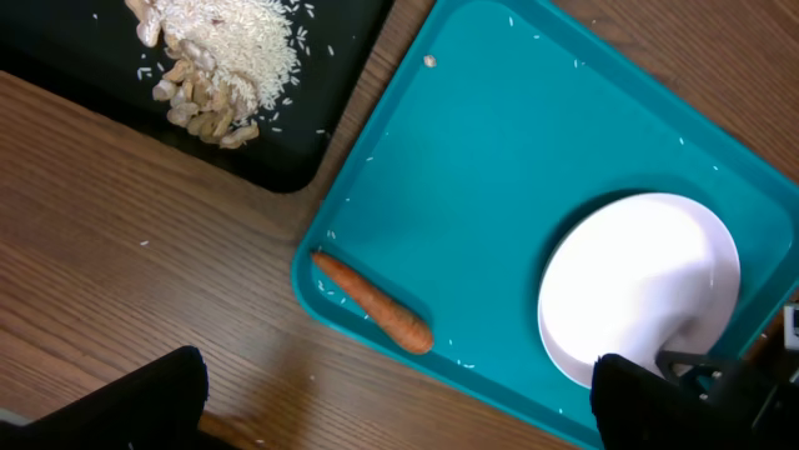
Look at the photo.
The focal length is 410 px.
The lateral move that lines the hand up with the carrot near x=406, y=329 is 0.2 inches to the right.
The lateral shift required before the jaws line up with the white round plate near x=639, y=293 is 8.6 inches to the right.
Pointing the fingers straight at the black tray near x=73, y=51 calls for a shift of 9.2 inches to the left and 2.3 inches up.
To reach the teal tray near x=528, y=131, the hand has to go right.
The approach-axis offset between the TCP and the teal tray near x=528, y=131 is 10.2 inches.
The along-axis distance from the fingertips to the black tray near x=73, y=51 works out to 9.5 inches.
